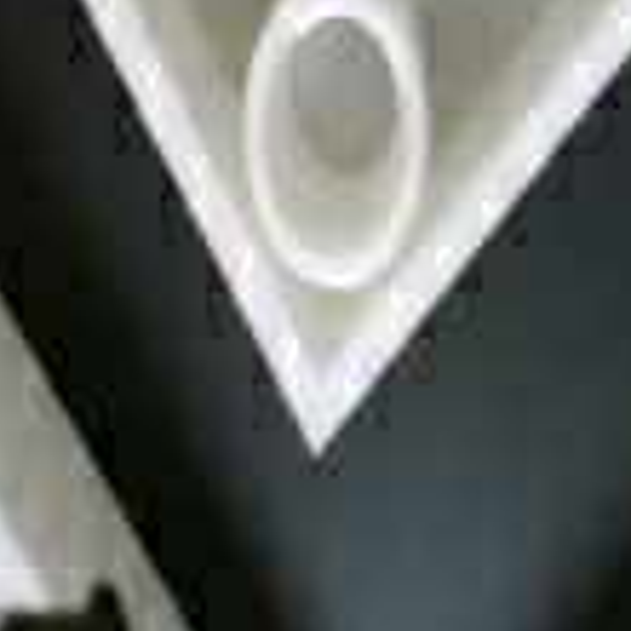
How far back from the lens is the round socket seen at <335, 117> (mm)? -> Its depth is about 184 millimeters.
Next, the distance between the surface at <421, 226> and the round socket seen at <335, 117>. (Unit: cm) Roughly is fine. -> It comes to 3 centimeters.
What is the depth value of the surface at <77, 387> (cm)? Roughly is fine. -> The surface at <77, 387> sits about 20 centimeters away.
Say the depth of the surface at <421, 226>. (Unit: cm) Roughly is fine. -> It's about 16 centimeters away.
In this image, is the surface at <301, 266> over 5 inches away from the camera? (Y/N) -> Y
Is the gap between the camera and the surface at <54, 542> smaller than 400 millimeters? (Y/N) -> Y
